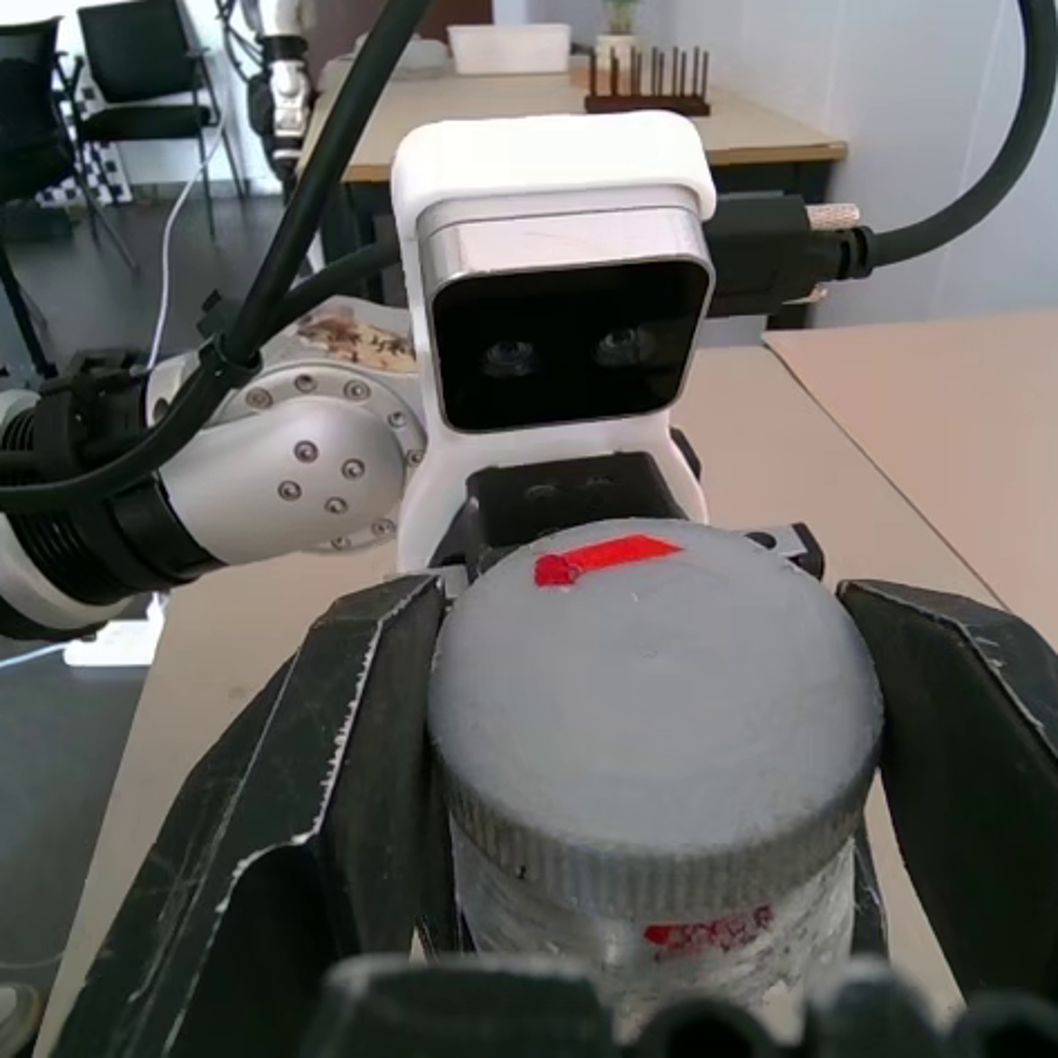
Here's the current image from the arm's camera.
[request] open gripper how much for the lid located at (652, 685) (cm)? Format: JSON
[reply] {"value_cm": 4}
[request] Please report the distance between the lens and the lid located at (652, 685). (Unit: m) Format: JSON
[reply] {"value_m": 0.09}
